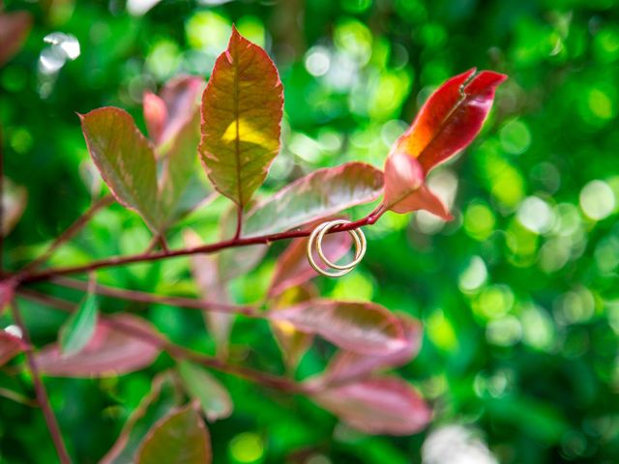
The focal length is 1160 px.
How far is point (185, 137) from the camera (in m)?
0.524
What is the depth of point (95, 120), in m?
0.442
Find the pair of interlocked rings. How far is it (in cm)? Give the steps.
Position in the image: (325, 260)
Opposite edges: (308, 252), (367, 245)
Size in the image = sqrt((367 - 308)**2 + (252 - 245)**2) = 59 px
Physical size ~ 2.1 cm
Distance from the camera = focal length * physical size / size in the image = 1160 * 2.1 / 59 = 41.3 cm
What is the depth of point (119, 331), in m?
0.627
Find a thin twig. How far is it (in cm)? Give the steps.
Position in the image: (191, 251)
Opposite edges: (16, 277), (382, 214)
Size in the image = sqrt((382 - 16)**2 + (277 - 214)**2) = 371 px
Physical size ~ 15.3 cm
Distance from the camera = focal length * physical size / size in the image = 1160 * 15.3 / 371 = 47.8 cm
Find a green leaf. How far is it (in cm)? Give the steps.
Position in the image: (241, 119)
Opposite edges: (235, 202), (247, 40)
Size in the image = sqrt((247 - 235)**2 + (202 - 40)**2) = 162 px
Physical size ~ 6.1 cm
Distance from the camera = focal length * physical size / size in the image = 1160 * 6.1 / 162 = 43.7 cm
